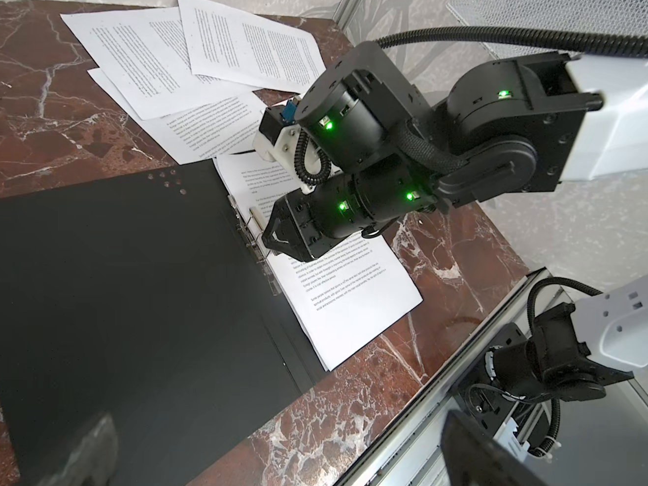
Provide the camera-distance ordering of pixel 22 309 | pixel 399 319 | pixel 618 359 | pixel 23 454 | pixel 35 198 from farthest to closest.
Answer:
pixel 399 319 > pixel 618 359 > pixel 35 198 > pixel 22 309 > pixel 23 454

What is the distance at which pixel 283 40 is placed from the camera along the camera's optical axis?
0.68 meters

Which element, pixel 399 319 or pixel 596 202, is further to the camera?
pixel 596 202

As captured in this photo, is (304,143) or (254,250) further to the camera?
(254,250)

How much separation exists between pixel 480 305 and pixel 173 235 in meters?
0.49

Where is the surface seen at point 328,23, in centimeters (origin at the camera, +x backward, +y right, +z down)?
(-82.3, 0.7, -50.3)

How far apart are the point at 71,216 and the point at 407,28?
78.1 cm

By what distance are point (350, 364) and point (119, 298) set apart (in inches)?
10.59

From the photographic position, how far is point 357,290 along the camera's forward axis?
0.47 m

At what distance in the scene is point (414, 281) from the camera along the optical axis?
538 mm

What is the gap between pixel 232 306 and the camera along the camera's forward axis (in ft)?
1.20

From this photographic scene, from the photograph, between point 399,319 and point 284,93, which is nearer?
point 399,319

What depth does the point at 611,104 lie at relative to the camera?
20.4 centimetres

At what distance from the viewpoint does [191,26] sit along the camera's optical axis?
55.5cm

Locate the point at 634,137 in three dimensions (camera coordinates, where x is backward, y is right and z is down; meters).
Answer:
(-0.215, 0.173, -0.056)

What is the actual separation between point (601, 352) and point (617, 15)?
19.14 inches

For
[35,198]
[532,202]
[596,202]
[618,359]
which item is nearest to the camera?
[35,198]

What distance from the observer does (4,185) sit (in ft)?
0.98

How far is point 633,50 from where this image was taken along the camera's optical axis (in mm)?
215

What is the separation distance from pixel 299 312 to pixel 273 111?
0.712 ft

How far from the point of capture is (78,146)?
0.36 metres

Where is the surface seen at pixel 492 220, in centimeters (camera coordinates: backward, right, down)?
(-76.7, 35.0, -4.5)

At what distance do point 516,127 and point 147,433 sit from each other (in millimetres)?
350
